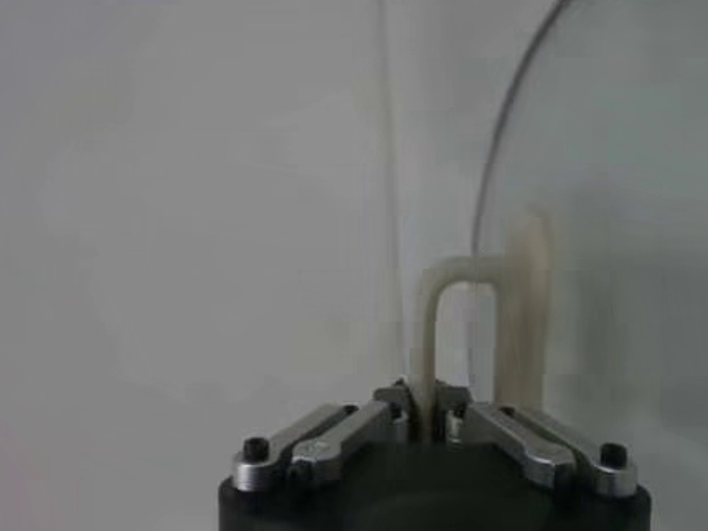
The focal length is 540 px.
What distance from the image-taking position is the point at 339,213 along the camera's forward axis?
55.2cm

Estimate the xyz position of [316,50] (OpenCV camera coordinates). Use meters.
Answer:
(-0.036, -0.210, 0.531)

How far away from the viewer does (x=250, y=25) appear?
1.715ft

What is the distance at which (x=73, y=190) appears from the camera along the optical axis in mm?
529

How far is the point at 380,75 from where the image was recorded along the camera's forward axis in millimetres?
538

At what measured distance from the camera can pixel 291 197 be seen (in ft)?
1.793

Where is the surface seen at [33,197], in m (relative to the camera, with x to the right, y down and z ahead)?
(-0.297, -0.064, 0.526)

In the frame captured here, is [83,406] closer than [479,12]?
No

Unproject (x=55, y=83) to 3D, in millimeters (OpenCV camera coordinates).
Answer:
(-273, -167, 515)

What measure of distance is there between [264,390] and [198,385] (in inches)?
2.58

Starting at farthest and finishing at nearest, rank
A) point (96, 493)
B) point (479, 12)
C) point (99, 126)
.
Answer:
point (96, 493)
point (99, 126)
point (479, 12)

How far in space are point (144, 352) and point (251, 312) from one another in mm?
110

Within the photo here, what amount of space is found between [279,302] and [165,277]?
0.368 ft

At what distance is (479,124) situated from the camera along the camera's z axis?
1.097 feet

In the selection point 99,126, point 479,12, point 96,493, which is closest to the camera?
point 479,12

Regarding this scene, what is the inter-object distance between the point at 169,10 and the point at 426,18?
253 millimetres

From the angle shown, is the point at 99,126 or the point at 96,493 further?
the point at 96,493

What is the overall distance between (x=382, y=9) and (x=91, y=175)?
1.054ft

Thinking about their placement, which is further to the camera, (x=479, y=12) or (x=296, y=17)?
(x=296, y=17)

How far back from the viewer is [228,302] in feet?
1.818

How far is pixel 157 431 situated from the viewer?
0.565 meters

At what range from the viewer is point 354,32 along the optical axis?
53.1 centimetres

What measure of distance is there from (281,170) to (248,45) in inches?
4.80
